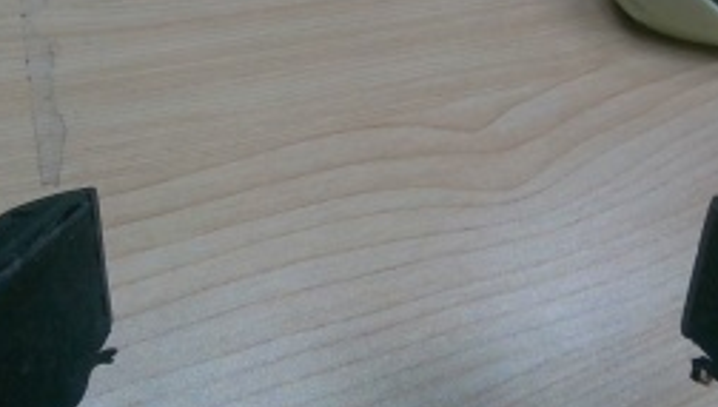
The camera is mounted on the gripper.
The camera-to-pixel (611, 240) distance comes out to 159mm.
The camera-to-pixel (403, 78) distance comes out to 203mm.
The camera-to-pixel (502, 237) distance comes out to 158mm.
